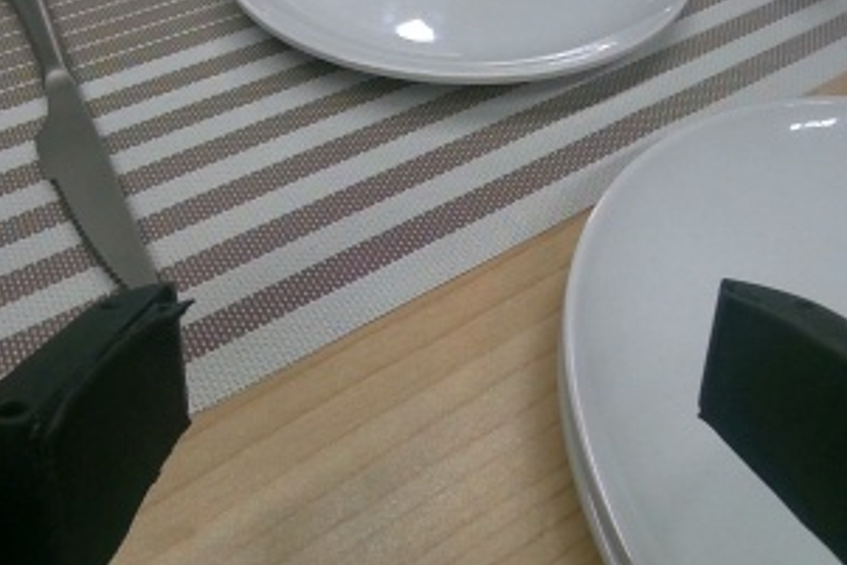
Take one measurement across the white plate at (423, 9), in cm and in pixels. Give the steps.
True size ≈ 16.2 cm
Edges: (249, 11), (676, 11)
Apparent size = 676 − 249 = 427 px
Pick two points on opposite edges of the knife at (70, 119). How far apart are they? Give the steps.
True size ≈ 1.9 cm
Edges: (37, 134), (89, 112)
Apparent size = √((89 − 37)² + (134 − 112)²) = 56 px
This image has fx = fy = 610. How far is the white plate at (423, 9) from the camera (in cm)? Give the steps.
Depth = focal length × true size ÷ apparent size = 610 × 16.2 ÷ 427 = 23.1 cm
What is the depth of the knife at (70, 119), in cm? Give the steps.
Depth = focal length × true size ÷ apparent size = 610 × 1.9 ÷ 56 = 20.7 cm
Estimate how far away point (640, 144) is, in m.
0.213
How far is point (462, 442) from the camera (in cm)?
15.1
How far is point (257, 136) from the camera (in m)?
0.215
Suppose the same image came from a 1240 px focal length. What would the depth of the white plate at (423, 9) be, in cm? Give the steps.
Depth = focal length × true size ÷ apparent size = 1240 × 16.2 ÷ 427 = 47.0 cm
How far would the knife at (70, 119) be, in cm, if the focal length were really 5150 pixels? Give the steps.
Depth = focal length × true size ÷ apparent size = 5150 × 1.9 ÷ 56 = 174.7 cm
